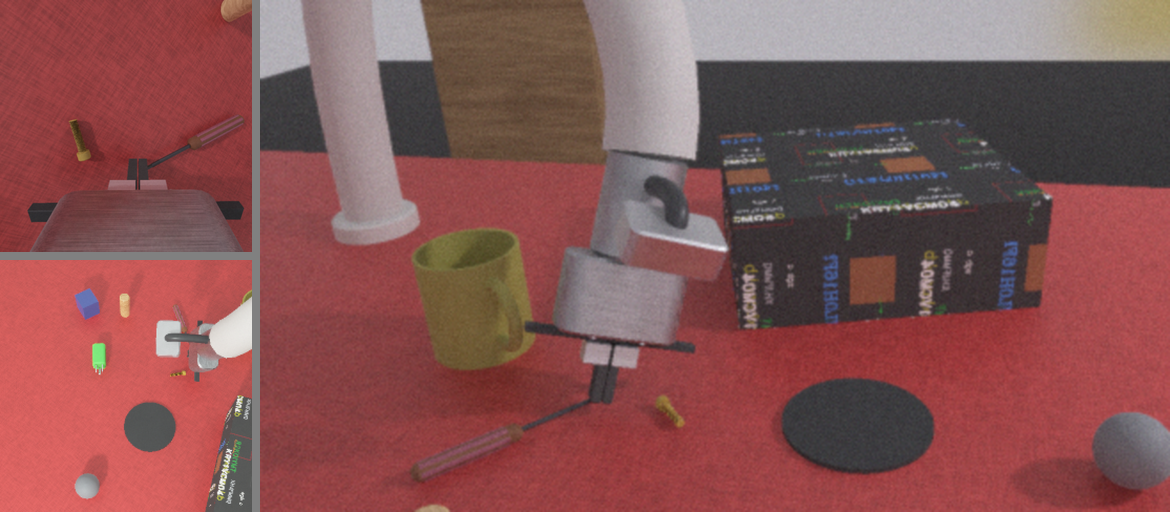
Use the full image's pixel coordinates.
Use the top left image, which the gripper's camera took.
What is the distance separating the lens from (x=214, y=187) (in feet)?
0.576

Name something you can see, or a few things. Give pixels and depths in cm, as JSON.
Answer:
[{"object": "screwdriver", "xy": [206, 137], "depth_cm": 14.7}, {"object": "bolt", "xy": [79, 141], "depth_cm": 12.1}]

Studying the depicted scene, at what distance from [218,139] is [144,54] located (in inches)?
4.70

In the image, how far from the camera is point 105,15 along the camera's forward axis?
120 mm

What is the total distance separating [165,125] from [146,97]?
32 millimetres

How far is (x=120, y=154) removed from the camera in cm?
13.8

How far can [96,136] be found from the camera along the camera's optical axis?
0.429 feet

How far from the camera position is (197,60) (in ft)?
0.483

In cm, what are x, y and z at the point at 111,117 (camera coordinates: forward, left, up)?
(13.2, 1.1, 0.7)

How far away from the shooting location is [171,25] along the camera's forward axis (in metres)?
0.136

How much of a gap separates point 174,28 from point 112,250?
0.522ft

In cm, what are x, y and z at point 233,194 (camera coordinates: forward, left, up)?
(18.7, -13.5, -8.7)

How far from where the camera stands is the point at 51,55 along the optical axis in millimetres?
115

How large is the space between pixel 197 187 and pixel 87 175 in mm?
118

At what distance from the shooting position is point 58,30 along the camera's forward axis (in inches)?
4.49
